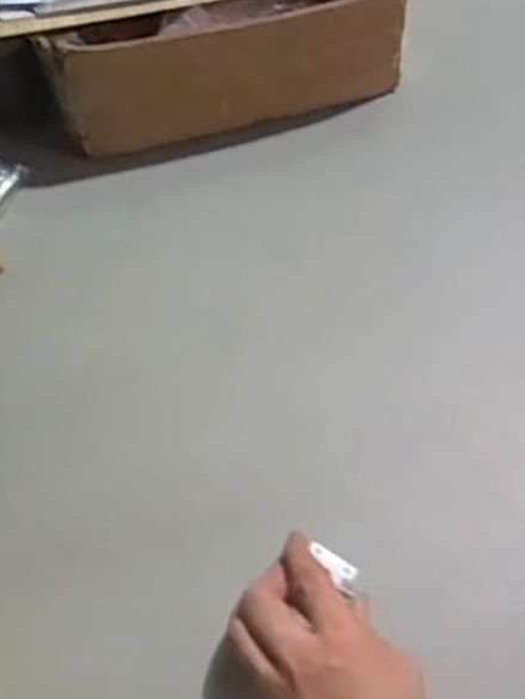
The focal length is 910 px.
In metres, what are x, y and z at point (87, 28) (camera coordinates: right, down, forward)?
(-0.142, -0.262, 0.728)

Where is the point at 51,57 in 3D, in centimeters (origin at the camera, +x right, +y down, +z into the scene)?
(-17.1, -23.8, 73.1)

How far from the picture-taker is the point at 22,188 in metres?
0.79

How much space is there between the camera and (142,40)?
28.46 inches

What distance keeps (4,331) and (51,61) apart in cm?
22.3

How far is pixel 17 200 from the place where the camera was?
2.572 feet

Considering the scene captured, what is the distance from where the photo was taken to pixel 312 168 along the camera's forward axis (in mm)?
844

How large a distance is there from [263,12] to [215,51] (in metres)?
0.05

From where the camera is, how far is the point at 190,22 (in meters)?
0.73

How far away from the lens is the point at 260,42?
753 millimetres

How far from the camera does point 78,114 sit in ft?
2.51

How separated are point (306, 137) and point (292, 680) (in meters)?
0.51

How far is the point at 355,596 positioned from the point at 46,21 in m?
0.50

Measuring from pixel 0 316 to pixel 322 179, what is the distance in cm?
32.0

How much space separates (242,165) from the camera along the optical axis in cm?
83.2

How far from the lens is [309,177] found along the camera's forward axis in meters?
0.84

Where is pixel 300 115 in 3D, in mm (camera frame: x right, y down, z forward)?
(36, -220, 830)
